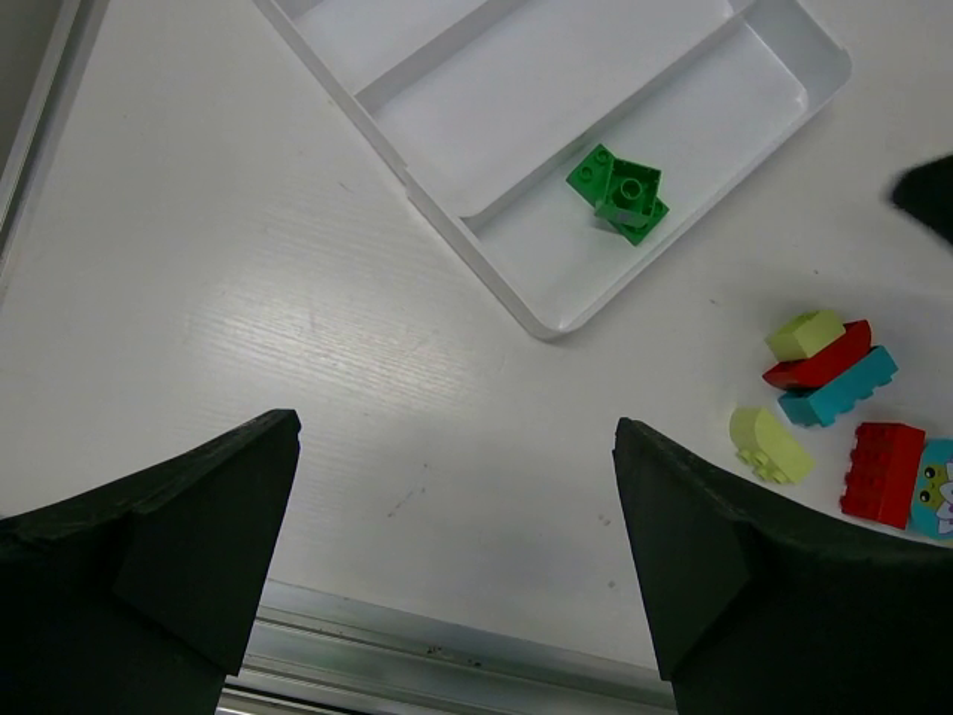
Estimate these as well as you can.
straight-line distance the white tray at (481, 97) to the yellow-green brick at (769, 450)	28.7 centimeters.
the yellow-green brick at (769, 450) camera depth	35.1 centimeters.
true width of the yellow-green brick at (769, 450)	3.3 centimeters.
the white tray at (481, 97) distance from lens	38.0 centimeters.
